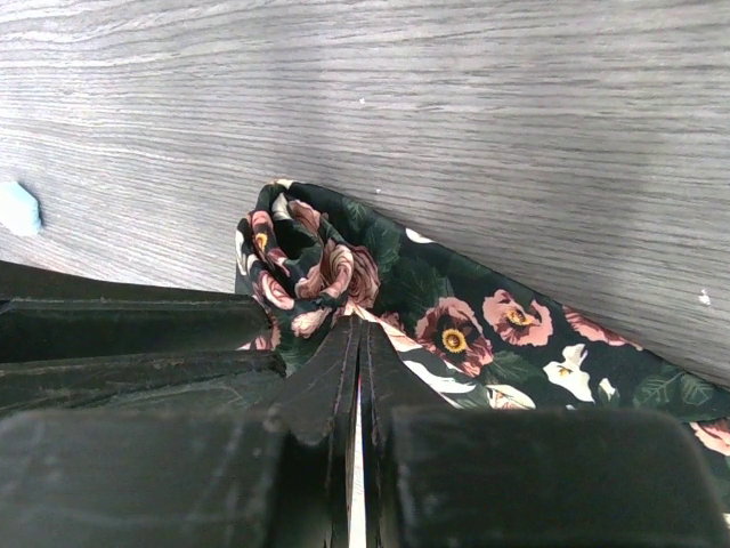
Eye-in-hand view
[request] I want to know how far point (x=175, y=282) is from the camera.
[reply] 0.235 m
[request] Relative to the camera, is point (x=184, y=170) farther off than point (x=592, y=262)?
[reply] yes
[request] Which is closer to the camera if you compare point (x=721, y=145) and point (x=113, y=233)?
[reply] point (x=721, y=145)
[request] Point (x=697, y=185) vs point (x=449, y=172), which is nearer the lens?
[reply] point (x=697, y=185)
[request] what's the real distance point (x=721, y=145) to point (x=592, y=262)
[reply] 0.036 m
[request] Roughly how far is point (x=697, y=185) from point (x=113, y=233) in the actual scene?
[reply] 0.249 m
